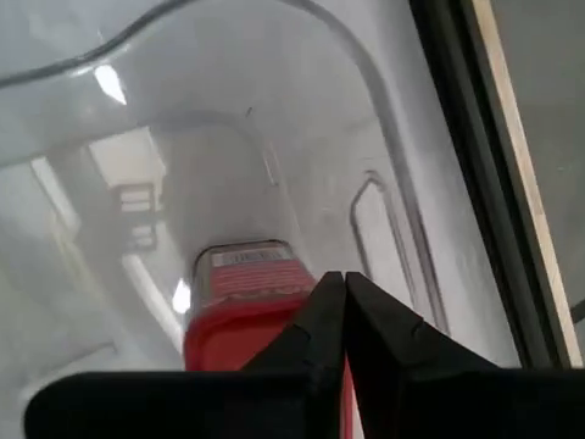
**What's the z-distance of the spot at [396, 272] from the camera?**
That's 0.214m.

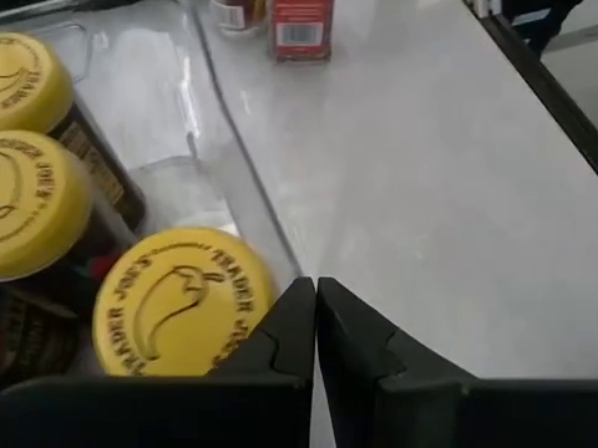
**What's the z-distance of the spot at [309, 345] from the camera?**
That's 0.068m.

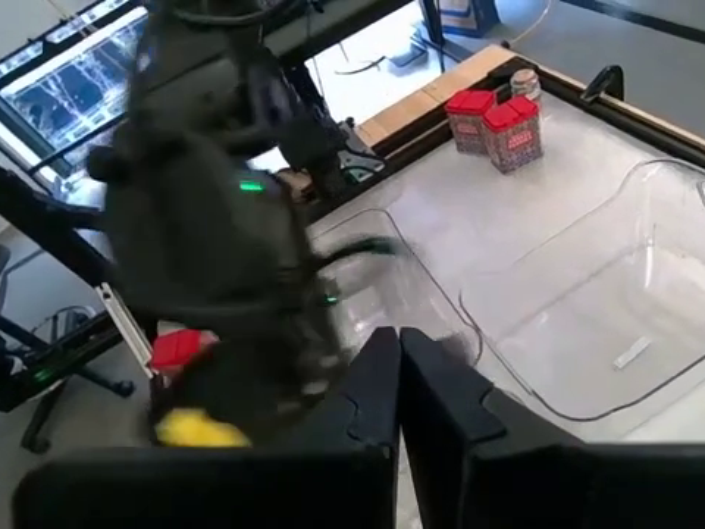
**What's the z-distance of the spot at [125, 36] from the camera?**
That's 2.966m.

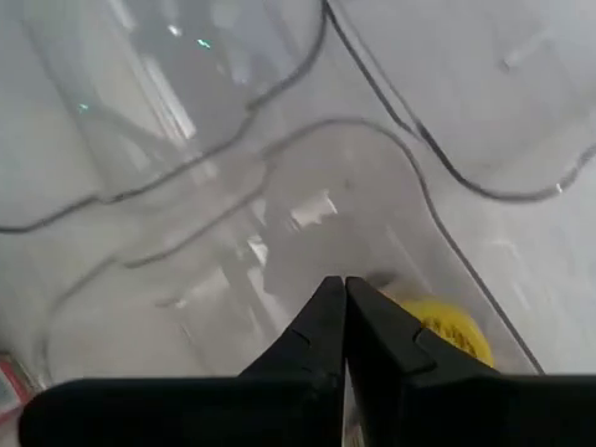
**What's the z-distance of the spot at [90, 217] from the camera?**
That's 0.272m.

